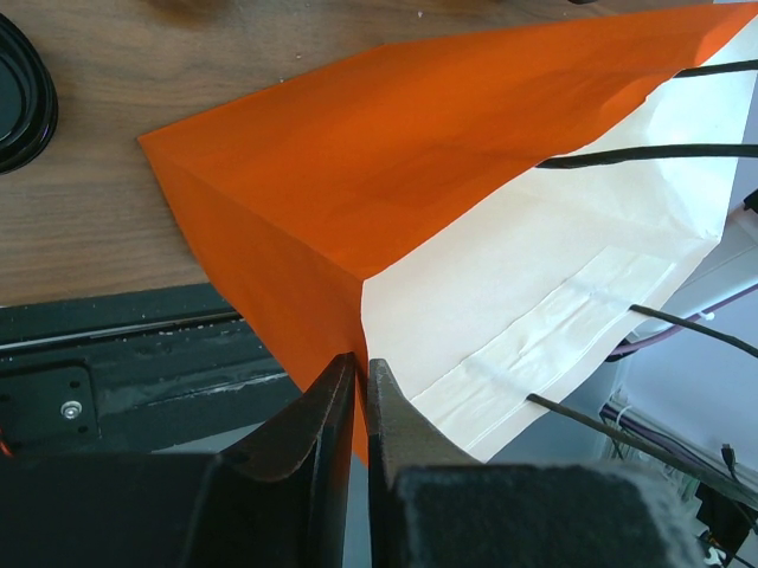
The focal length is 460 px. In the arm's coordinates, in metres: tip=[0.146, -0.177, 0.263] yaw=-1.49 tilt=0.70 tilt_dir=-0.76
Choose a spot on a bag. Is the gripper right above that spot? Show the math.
Bag: pixel (364, 201)
Going straight down, the gripper lands at: (193, 209)
Error right in the picture ≈ 0.014 m
Error up in the picture ≈ 0.047 m
Picture right, in the arm's axes = (cos(yaw), sin(yaw)) = (cos(-1.49), sin(-1.49)) = (0.081, -0.997)
Picture up, in the arm's axes = (-sin(yaw), cos(yaw)) = (0.997, 0.081)
Move = error right × picture right + error up × picture up = 0.014 × (0.081, -0.997) + 0.047 × (0.997, 0.081) = (0.048, -0.010) m
New position = tip + move = (0.146, -0.177) + (0.048, -0.010) = (0.194, -0.187) m
Length of the move = √(0.048² + (-0.010)²) = 0.049 m
Lined up (within 0.02 m)? 0.049 ≥ 0.02, so no
